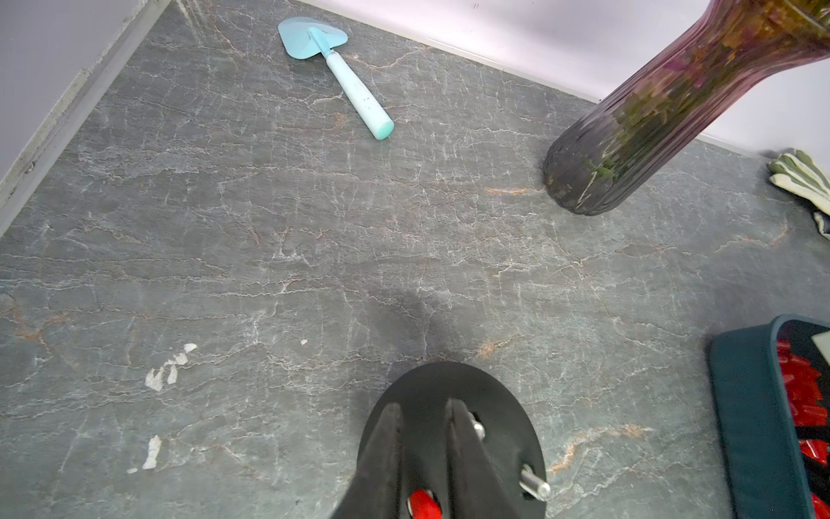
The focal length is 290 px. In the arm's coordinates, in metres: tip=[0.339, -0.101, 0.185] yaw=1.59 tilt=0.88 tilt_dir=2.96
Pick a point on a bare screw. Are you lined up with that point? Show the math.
Bare screw: at (534, 485)
Where the gripper would land if lowered straight down: (372, 397)
Gap right in the image ≈ 0.070 m
Gap up in the image ≈ -0.033 m
Image right, in the arm's axes = (cos(yaw), sin(yaw)) = (cos(1.59), sin(1.59)) = (-0.019, 1.000)
Image up, in the arm's axes = (-sin(yaw), cos(yaw)) = (-1.000, -0.019)
Move = gap right × image right + gap up × image up = 0.070 × (-0.019, 1.000) + (-0.033) × (-1.000, -0.019) = (0.032, 0.071) m
Goal = tip + move = (0.339, -0.101) + (0.032, 0.071) = (0.371, -0.030) m
Distance to move = √(0.032² + 0.071²) = 0.078 m
Lined up (within 0.02 m)? 0.078 ≥ 0.02, so no
